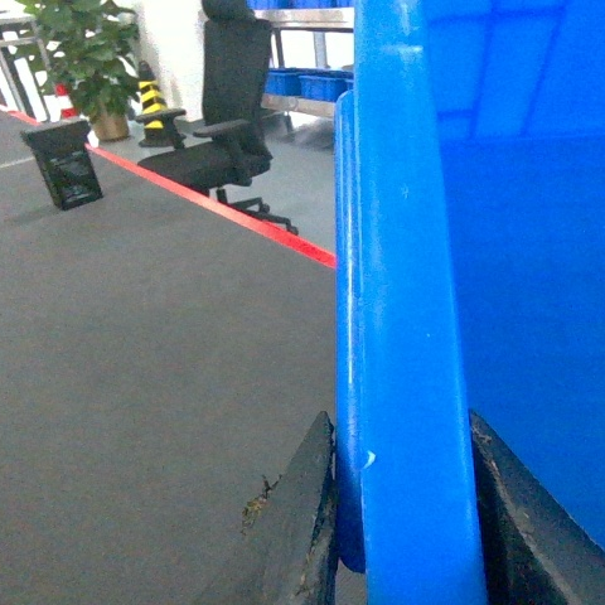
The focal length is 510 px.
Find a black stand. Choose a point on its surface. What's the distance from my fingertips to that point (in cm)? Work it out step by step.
Where the fingertips would meet: pixel (399, 428), depth ~ 10.0 cm
Black stand: pixel (64, 164), depth ~ 90.6 cm
Forward = object depth - fingertip depth = 90.6 - 10.0 = 80.6 cm
Right of the fingertips ~ -52.7 cm
Down from the fingertips ~ -29.0 cm
Total distance = sqrt(forward**2 + right**2 + down**2) = sqrt(80.6**2 + (-52.7)**2 + (-29.0)**2) = 100.6 cm
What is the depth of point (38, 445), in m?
0.454
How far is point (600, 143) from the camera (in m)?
0.286
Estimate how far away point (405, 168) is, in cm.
9.3
